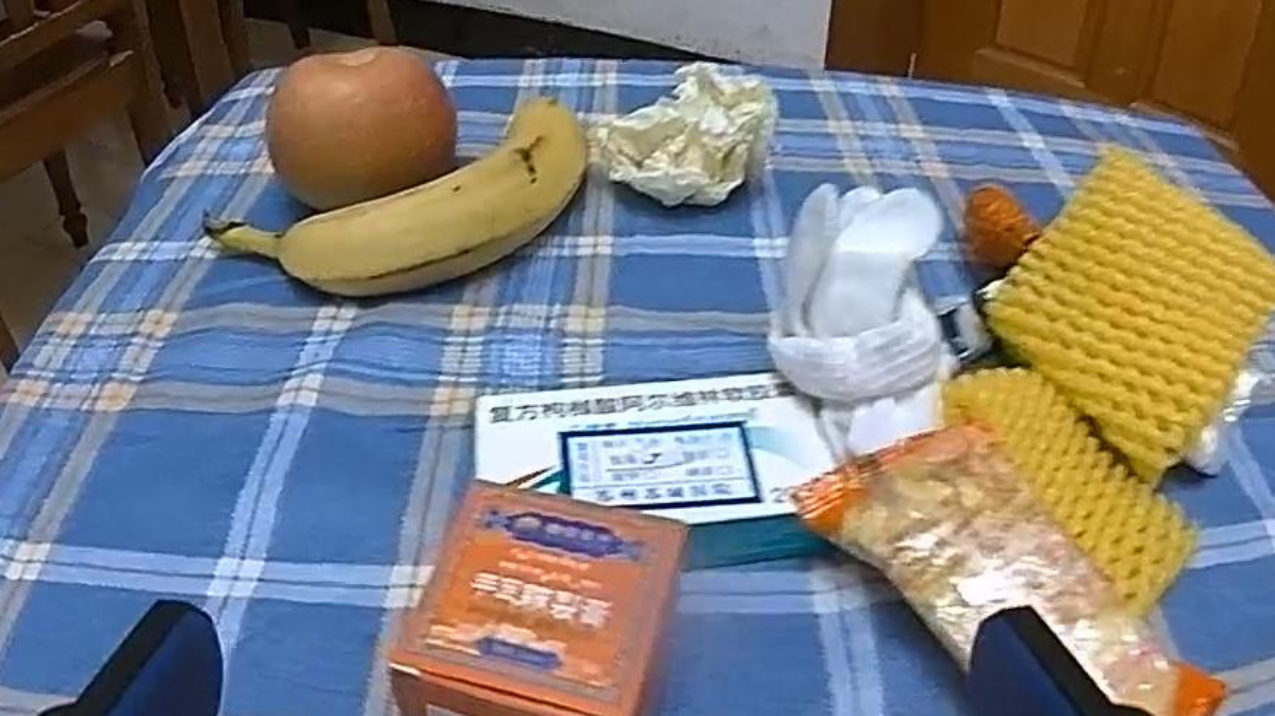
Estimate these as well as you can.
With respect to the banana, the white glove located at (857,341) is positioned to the right in the frame.
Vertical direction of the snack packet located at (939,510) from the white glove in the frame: down
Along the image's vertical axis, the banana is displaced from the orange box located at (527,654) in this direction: up.
